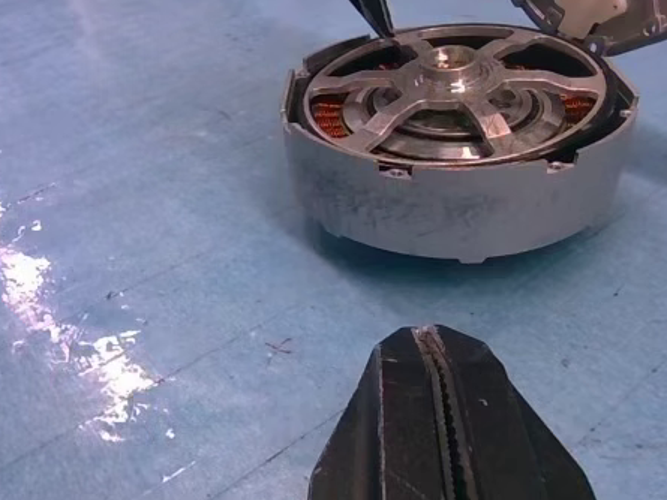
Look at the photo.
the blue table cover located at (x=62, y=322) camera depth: 6.0 inches
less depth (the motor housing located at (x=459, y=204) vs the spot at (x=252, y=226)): the motor housing located at (x=459, y=204)
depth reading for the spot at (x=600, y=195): 5.7 inches
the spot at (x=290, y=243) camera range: 6.8 inches
